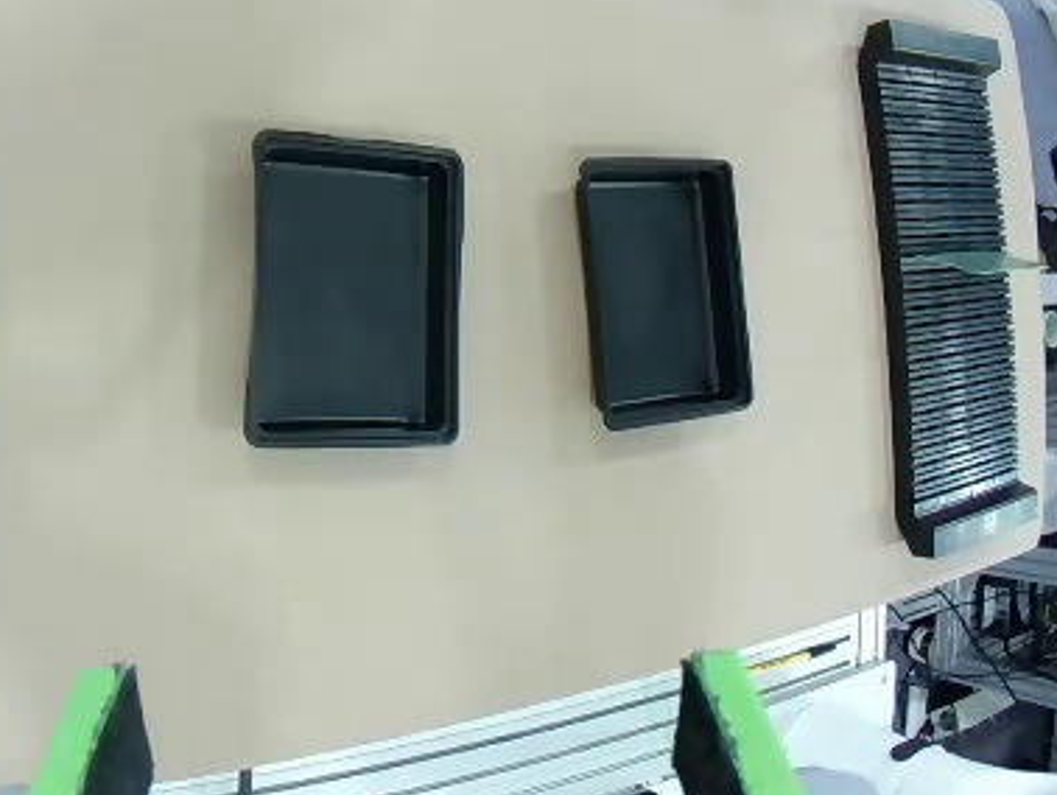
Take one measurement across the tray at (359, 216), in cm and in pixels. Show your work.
Actual size ≈ 13.0 cm
Edges: (254, 289), (455, 292)
Size in the image = sqrt((455 - 254)^2 + (292 - 289)^2) = 201 px
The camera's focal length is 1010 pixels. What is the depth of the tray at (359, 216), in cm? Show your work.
Distance from the camera = focal length * actual size / size in the image = 1010 * 13.0 / 201 = 65.3 cm
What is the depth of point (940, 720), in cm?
206.7
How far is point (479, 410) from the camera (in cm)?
68.1
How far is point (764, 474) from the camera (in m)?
0.783
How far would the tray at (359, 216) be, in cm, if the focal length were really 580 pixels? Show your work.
Distance from the camera = focal length * actual size / size in the image = 580 * 13.0 / 201 = 37.5 cm
